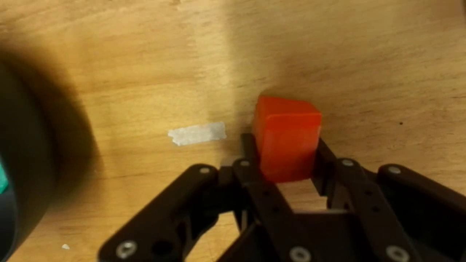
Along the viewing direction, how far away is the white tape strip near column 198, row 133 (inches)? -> Approx. 7.4 in
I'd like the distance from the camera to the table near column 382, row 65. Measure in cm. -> Approx. 15.2 cm
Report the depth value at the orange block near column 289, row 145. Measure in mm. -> Approx. 140 mm
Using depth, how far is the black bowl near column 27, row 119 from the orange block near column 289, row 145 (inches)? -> Approx. 6.1 in
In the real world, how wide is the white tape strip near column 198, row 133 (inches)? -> Approx. 0.5 in
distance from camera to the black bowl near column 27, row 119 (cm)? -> Approx. 16.0 cm
